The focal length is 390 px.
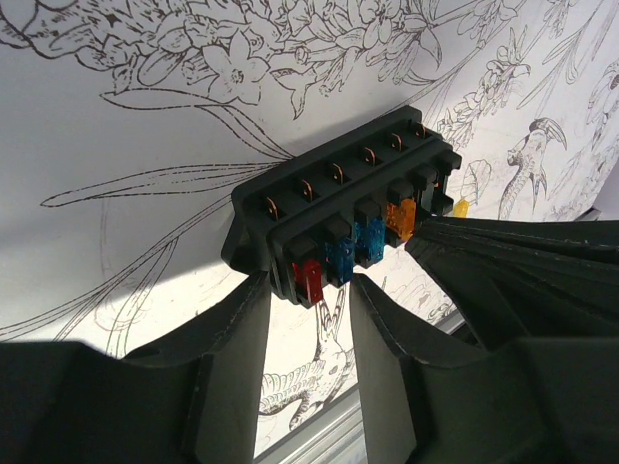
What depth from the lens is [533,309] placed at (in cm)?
11.6

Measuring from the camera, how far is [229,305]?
10.7 centimetres

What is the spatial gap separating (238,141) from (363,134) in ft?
0.18

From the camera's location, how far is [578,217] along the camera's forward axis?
52.8cm

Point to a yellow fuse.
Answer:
(460,207)

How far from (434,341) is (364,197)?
0.242 ft

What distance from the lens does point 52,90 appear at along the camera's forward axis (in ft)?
0.30

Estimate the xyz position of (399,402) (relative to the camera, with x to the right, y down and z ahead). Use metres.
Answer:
(0.015, 0.028, 0.065)

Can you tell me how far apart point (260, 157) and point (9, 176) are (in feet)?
0.24

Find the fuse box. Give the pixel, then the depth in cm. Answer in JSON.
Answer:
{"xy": [343, 207], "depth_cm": 13.9}

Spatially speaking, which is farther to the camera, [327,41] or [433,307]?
[433,307]

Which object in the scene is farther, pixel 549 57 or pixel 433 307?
pixel 433 307

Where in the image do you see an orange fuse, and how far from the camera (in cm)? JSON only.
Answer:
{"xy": [399, 219], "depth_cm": 15.5}

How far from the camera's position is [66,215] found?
10.8 cm

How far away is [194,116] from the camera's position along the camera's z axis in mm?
117

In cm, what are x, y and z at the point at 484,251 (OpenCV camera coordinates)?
(5.7, 0.6, 12.7)

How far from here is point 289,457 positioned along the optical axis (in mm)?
298

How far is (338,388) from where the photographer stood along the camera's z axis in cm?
29.2

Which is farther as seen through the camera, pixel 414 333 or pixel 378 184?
pixel 378 184

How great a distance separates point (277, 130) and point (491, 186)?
205 millimetres
